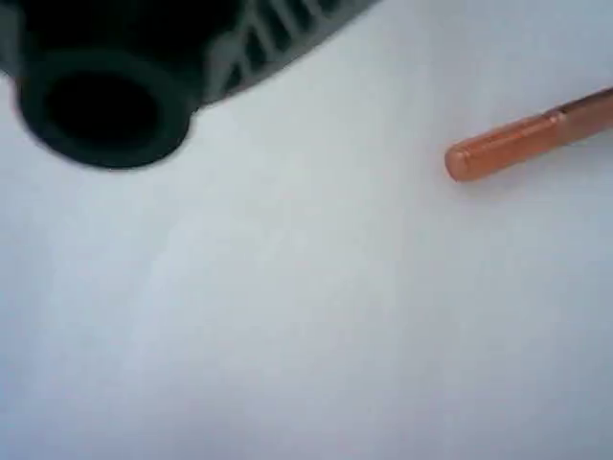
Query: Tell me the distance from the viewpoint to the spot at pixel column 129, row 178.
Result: approx. 226 millimetres
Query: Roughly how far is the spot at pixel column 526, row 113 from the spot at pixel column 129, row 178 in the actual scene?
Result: approx. 199 millimetres
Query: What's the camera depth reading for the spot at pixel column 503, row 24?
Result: approx. 199 millimetres
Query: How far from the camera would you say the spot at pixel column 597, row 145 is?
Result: approx. 211 millimetres
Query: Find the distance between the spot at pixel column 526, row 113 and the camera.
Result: approx. 208 millimetres
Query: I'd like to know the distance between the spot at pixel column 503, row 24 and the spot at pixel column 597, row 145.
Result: approx. 74 millimetres
